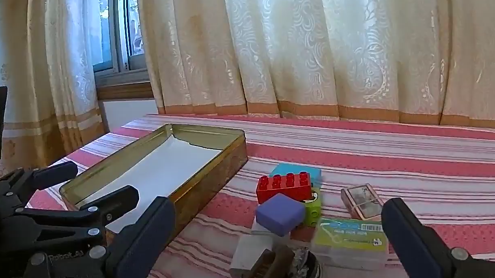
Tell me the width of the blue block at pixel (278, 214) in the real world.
approximately 4.4 cm

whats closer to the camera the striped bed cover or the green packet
the green packet

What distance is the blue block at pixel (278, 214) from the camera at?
approximately 23.3 cm

